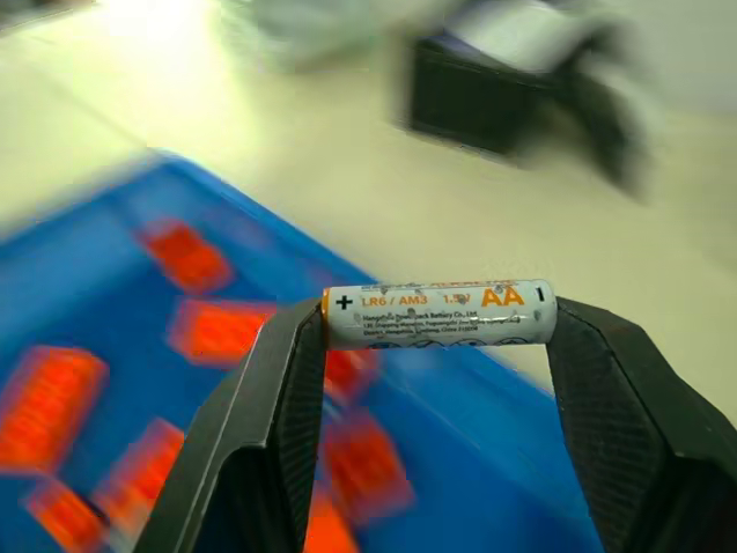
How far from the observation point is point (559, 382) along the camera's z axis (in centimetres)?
8.8

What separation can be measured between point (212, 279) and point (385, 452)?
0.135 meters

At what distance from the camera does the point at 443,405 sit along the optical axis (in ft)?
0.693

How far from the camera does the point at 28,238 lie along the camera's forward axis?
0.235 m

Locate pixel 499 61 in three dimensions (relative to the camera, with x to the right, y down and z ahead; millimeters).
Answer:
(93, -154, 325)

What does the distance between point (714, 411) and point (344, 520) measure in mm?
151

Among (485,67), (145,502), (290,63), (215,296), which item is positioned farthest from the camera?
(290,63)

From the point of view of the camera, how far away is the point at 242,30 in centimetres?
46.3

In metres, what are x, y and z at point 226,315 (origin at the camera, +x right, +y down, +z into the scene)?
(-0.074, 0.020, 0.238)

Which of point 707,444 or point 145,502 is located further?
point 145,502

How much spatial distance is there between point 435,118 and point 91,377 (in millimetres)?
309

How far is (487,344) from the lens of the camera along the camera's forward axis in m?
0.092

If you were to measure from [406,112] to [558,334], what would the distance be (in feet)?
1.101

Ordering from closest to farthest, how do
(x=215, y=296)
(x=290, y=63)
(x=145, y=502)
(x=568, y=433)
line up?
(x=568, y=433), (x=145, y=502), (x=215, y=296), (x=290, y=63)

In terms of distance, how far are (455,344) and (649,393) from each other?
36 millimetres

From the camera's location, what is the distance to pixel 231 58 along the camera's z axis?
0.485 metres

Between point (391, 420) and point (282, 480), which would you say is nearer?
point (282, 480)

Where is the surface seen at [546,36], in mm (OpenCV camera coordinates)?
(124, -168, 317)

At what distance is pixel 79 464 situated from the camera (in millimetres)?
198

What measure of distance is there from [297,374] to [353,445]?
142 mm

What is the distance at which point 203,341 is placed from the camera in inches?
9.08

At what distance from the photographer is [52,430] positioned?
20.5cm
